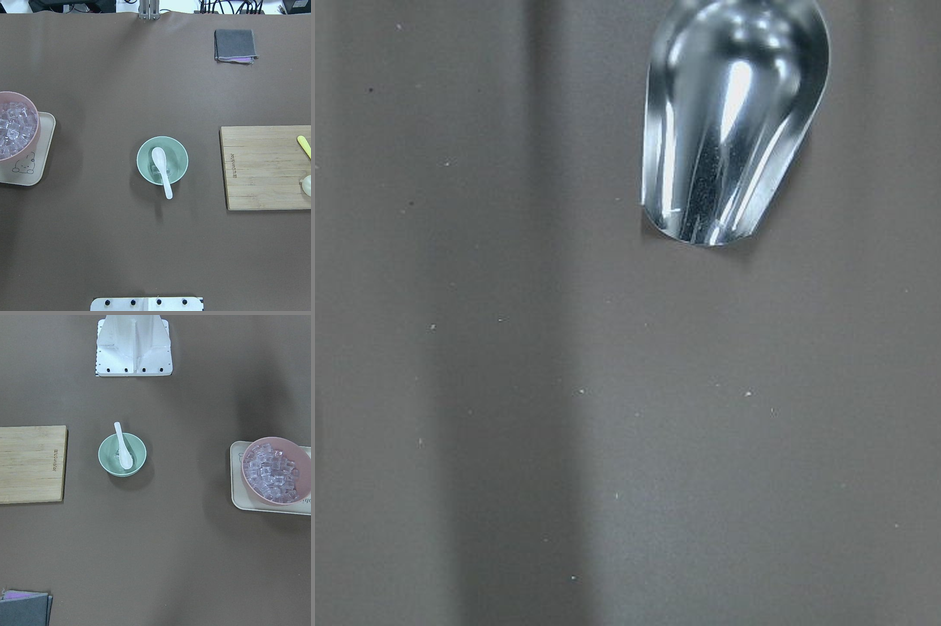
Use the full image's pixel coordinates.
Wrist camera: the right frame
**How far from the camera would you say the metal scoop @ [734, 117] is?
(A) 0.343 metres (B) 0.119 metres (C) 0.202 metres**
A

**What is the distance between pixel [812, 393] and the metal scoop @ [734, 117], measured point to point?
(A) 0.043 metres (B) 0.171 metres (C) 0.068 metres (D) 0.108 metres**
B

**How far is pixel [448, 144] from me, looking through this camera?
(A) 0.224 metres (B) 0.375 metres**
B

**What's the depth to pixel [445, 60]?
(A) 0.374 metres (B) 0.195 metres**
A

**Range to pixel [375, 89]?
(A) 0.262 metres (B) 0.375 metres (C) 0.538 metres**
B

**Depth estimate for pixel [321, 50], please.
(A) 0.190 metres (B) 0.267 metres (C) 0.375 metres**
C

